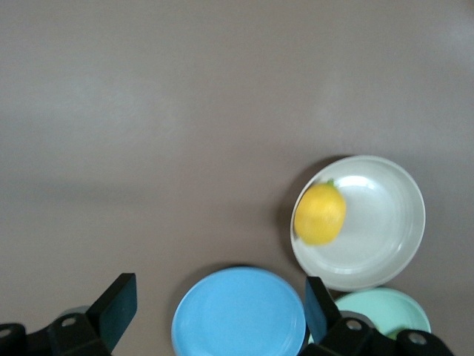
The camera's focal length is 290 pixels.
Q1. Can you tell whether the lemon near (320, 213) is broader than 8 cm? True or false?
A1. False.

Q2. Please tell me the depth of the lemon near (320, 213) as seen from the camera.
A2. The distance from the camera to the lemon near (320, 213) is 36.6 cm.

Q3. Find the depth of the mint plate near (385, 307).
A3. Measured from the camera, the mint plate near (385, 307) is 45.6 cm away.

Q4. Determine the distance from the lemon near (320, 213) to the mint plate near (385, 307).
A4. The distance from the lemon near (320, 213) to the mint plate near (385, 307) is 22.6 cm.

